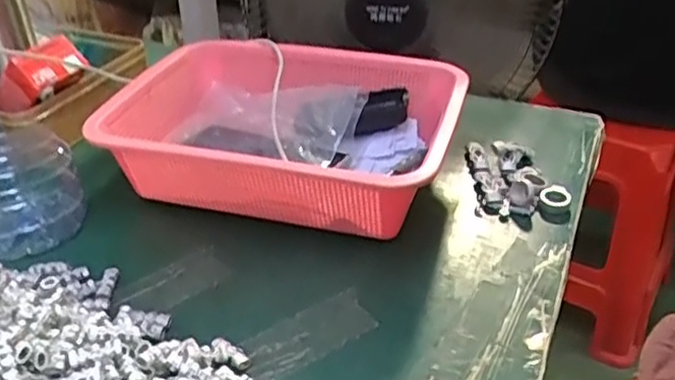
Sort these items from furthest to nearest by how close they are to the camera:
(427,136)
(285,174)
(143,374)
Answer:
(427,136) > (285,174) > (143,374)

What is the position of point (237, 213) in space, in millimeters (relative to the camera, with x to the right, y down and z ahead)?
(-85, 20, 554)

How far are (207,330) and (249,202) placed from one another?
12.1 centimetres

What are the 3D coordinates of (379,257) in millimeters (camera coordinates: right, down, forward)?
(34, 54, 518)

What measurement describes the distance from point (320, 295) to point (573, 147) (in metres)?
0.321

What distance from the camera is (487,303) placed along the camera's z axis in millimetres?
475

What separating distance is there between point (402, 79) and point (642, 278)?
35.53 inches

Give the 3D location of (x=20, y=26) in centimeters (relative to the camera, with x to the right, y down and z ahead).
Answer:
(-33.8, -17.4, 69.5)

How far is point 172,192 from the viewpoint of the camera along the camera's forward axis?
55.6cm

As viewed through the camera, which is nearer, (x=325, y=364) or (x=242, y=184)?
(x=325, y=364)

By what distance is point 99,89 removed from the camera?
0.675m

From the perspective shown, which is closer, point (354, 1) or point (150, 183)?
point (150, 183)

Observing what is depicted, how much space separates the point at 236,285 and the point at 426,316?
0.479ft

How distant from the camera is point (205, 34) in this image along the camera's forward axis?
0.717 metres

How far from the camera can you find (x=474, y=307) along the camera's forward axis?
18.48 inches

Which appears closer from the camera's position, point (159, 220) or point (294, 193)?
point (294, 193)

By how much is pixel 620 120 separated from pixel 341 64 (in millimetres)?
740

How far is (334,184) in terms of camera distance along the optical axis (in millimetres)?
473

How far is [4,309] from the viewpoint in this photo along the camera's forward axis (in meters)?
0.415

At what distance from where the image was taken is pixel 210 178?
52.0 centimetres

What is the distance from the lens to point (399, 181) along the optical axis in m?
0.467

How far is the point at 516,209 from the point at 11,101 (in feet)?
1.578

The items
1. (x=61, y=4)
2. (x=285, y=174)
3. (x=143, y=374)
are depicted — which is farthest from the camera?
(x=61, y=4)
